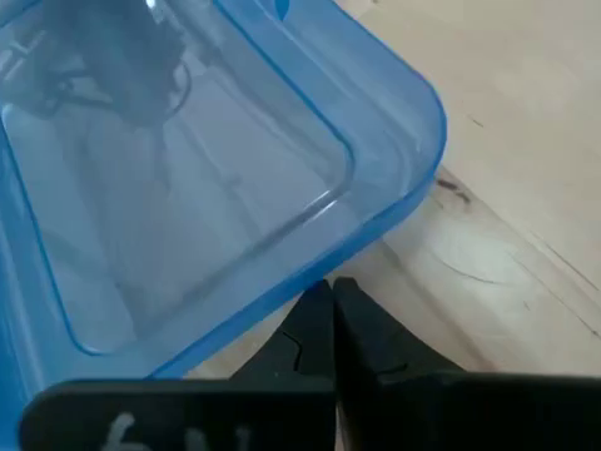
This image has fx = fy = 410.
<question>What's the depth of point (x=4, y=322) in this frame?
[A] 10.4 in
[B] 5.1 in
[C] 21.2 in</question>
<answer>[B] 5.1 in</answer>
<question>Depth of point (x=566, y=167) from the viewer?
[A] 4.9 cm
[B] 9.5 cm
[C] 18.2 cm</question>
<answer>[B] 9.5 cm</answer>
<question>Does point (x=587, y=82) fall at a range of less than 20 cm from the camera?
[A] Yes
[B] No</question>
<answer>[A] Yes</answer>
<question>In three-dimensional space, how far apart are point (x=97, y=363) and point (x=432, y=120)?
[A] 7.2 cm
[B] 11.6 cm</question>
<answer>[B] 11.6 cm</answer>
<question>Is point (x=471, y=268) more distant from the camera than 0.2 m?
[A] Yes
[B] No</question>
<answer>[B] No</answer>
